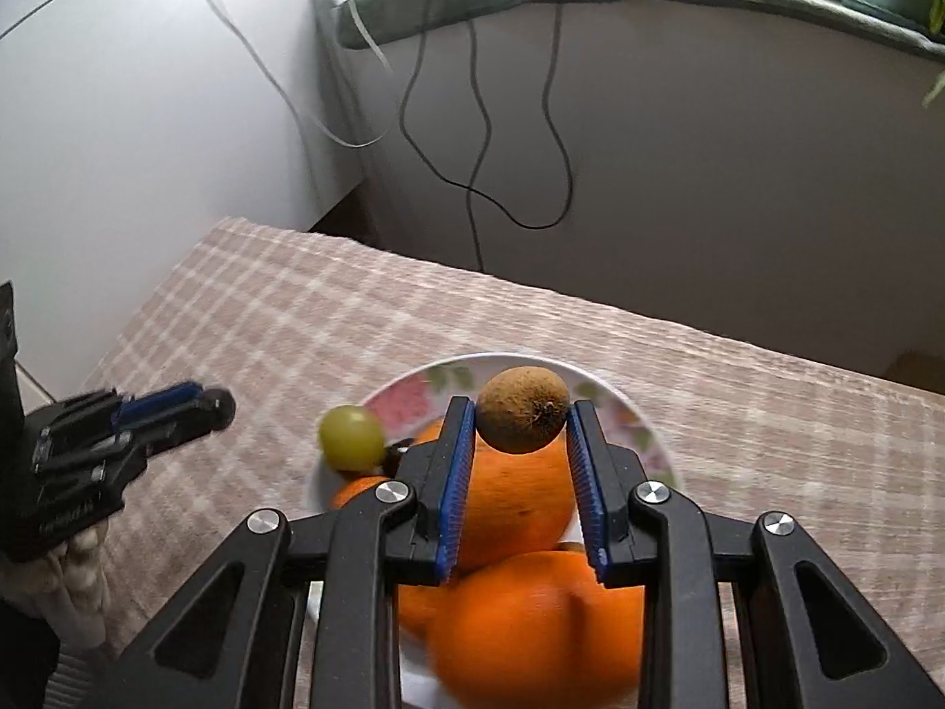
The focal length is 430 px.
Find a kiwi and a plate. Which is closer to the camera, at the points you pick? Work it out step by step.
Kiwi: at (522, 405), depth ≈ 12.0 cm
Plate: at (415, 399), depth ≈ 21.8 cm
Depths: 12.0 < 21.8
Closer to the camera: kiwi
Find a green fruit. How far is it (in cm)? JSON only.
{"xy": [349, 433], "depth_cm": 17.5}
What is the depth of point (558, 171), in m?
0.542
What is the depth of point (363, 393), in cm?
25.7
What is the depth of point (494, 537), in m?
0.136
